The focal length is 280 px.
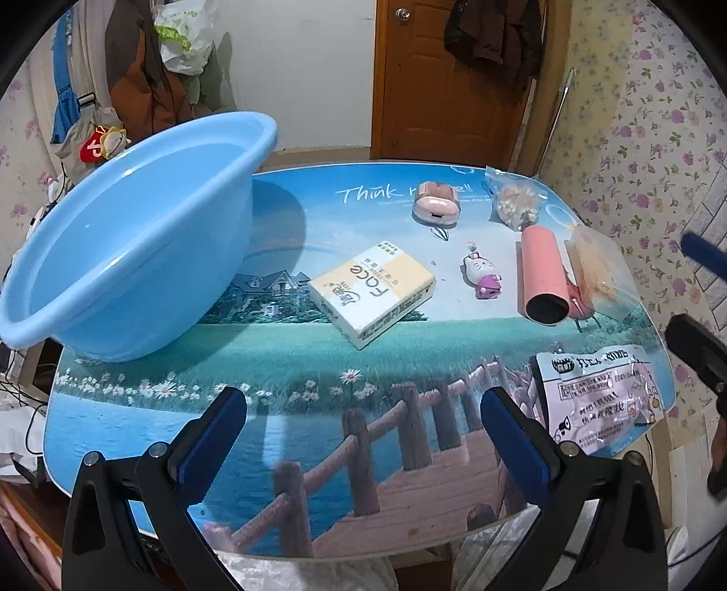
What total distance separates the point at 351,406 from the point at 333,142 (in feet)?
5.303

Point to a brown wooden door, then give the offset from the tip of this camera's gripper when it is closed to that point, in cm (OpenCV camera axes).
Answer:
[435, 77], offset (38.4, -124.8, 93.1)

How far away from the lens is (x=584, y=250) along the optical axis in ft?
0.651

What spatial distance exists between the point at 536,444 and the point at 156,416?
0.628 ft

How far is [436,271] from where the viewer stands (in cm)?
20.3

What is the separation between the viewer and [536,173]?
1274 millimetres

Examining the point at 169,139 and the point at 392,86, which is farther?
the point at 392,86

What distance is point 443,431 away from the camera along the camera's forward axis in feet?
0.436

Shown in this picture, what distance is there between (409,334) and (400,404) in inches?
1.77

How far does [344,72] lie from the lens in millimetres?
1051

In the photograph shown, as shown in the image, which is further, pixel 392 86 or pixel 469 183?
pixel 392 86

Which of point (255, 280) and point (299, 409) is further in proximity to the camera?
point (255, 280)

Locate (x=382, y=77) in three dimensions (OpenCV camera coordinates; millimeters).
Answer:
(100, -1182, 1074)

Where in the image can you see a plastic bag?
(180,32)

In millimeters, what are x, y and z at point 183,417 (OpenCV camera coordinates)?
(-105, 64, 130)

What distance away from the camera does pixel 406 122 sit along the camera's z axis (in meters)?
1.297

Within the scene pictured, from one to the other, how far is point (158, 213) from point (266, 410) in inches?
9.71

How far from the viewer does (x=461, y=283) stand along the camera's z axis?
0.645 feet

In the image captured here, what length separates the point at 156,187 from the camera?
217mm
